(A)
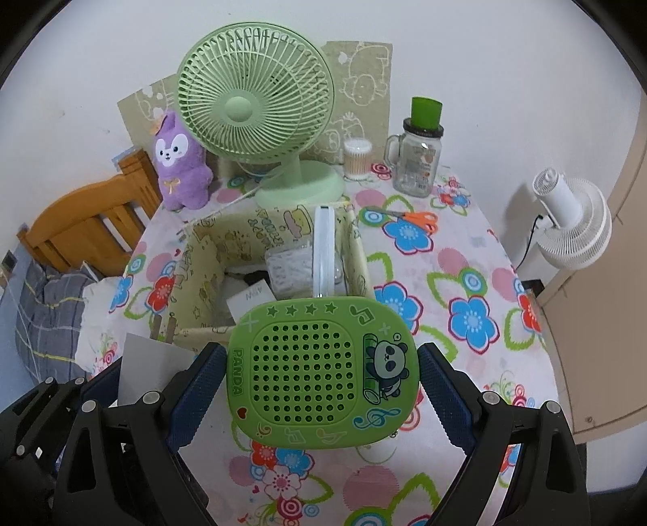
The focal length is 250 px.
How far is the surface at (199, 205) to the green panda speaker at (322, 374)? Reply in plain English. Taking depth into account, the surface at (199, 205) and the green panda speaker at (322, 374) are 0.478 m apart.
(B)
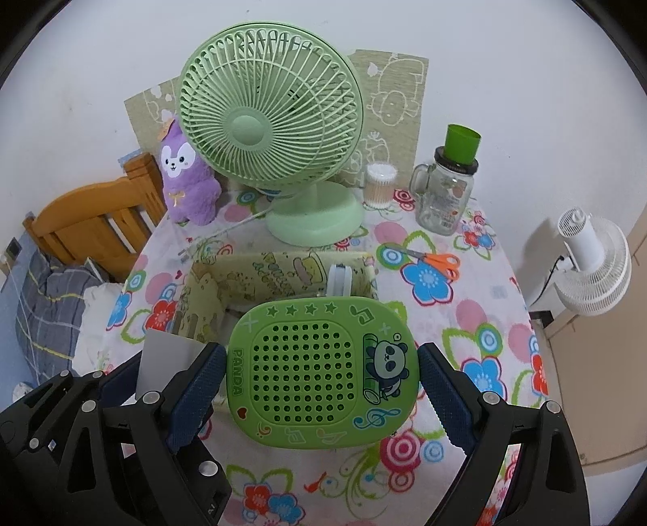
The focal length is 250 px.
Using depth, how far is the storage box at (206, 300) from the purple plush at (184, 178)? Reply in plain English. Measured in 3D, the distance from the storage box at (206, 300) to the purple plush at (184, 178) is 0.256 m.
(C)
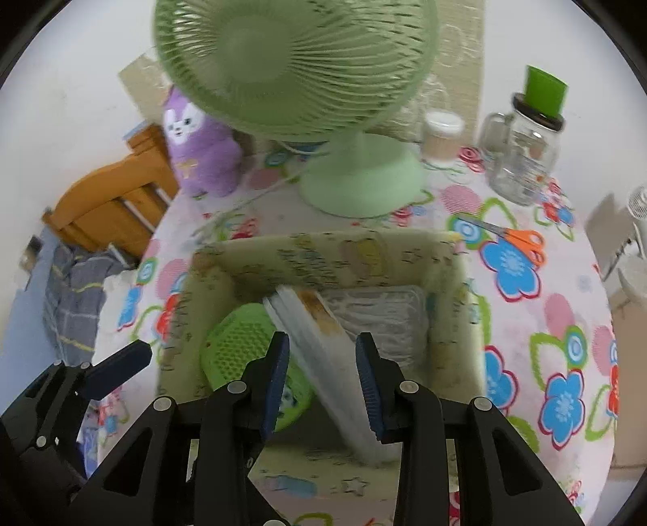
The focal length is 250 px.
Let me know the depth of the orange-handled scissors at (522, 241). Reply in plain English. Relative to the camera, the orange-handled scissors at (522, 241) sit at a depth of 0.227 m.
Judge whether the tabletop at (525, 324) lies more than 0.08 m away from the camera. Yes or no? yes
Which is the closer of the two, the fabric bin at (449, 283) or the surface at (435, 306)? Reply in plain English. Looking at the fabric bin at (449, 283) and the surface at (435, 306), the camera sits closer to the fabric bin at (449, 283).
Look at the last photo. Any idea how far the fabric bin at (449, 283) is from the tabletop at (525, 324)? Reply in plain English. Measured point to point, the fabric bin at (449, 283) and the tabletop at (525, 324) are 0.135 m apart.
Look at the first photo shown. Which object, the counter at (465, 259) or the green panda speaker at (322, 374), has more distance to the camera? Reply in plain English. For the counter at (465, 259) versus the green panda speaker at (322, 374), the deeper object is the counter.
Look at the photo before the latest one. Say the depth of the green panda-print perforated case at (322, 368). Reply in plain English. Relative to the camera, the green panda-print perforated case at (322, 368) sits at a depth of 0.107 m.
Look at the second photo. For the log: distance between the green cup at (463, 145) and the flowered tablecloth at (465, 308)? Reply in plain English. The direct distance between the green cup at (463, 145) and the flowered tablecloth at (465, 308) works out to 0.231 m.
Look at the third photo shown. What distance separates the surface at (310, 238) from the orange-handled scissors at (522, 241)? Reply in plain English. The distance separating the surface at (310, 238) and the orange-handled scissors at (522, 241) is roughly 0.259 m.
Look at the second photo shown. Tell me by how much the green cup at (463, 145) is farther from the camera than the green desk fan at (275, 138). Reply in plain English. Along the optical axis, the green cup at (463, 145) lies beyond the green desk fan at (275, 138) by 0.059 m.
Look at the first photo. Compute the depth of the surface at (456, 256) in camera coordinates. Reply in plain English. The surface at (456, 256) lies at roughly 0.347 m from the camera.
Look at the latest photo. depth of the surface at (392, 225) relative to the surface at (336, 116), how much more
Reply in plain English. Seen from the camera, the surface at (392, 225) lies further off than the surface at (336, 116) by about 0.115 m.
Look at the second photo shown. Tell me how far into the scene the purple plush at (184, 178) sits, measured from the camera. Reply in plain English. The range from the camera to the purple plush at (184, 178) is 0.373 m.
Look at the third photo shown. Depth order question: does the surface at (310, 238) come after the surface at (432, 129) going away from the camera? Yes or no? no
